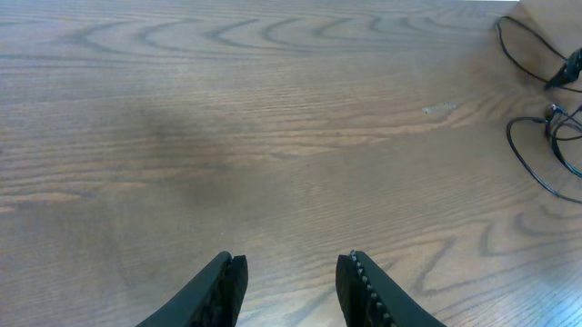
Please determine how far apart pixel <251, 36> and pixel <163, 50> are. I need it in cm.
15 centimeters
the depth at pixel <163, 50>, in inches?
18 inches
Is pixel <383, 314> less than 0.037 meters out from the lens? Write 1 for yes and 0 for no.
0
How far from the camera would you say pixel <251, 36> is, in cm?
52 centimeters
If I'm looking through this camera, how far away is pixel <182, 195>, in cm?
37 centimeters
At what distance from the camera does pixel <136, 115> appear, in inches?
16 inches
